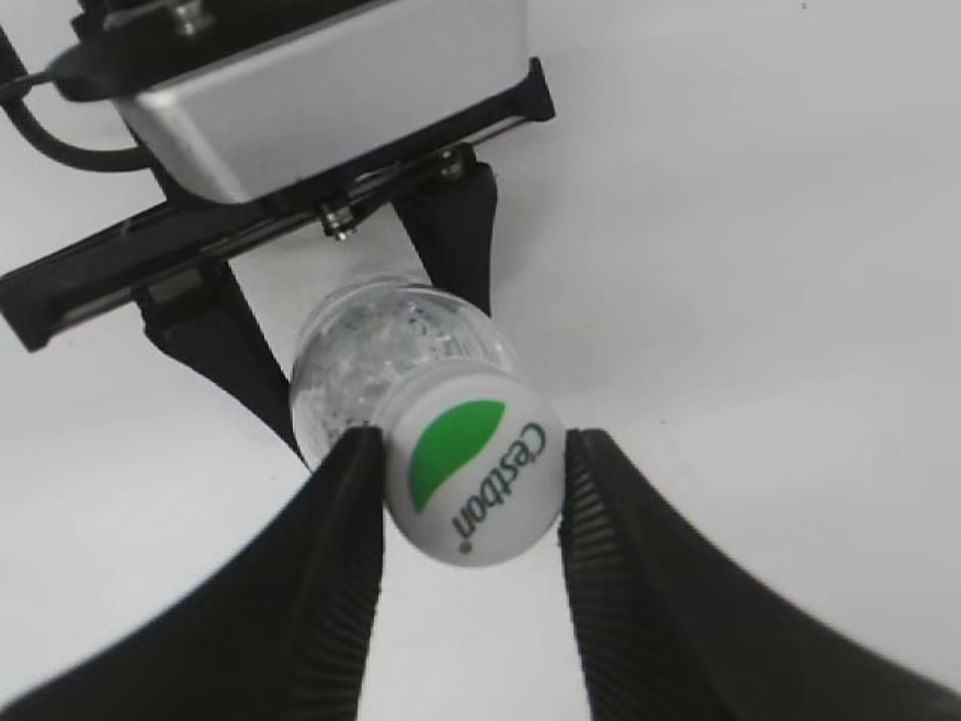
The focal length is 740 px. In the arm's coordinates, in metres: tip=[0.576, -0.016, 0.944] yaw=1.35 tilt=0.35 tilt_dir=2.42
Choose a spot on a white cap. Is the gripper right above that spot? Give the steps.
White cap: at (473, 482)
Where the gripper would land: (476, 486)
Error right in the picture ≈ -0.003 m
Error up in the picture ≈ 0.004 m
Picture right, in the arm's axes = (cos(yaw), sin(yaw)) = (cos(1.35), sin(1.35)) = (0.219, 0.976)
Picture up, in the arm's axes = (-sin(yaw), cos(yaw)) = (-0.976, 0.219)
Move = error right · picture right + error up · picture up = -0.003 · (0.219, 0.976) + 0.004 · (-0.976, 0.219) = (-0.005, -0.002) m
Goal = tip + move = (0.576, -0.016) + (-0.005, -0.002) = (0.571, -0.018) m
Length of the move = √((-0.005)² + (-0.002)²) = 0.005 m
Lined up (within 0.02 m)? 0.005 < 0.02, so yes
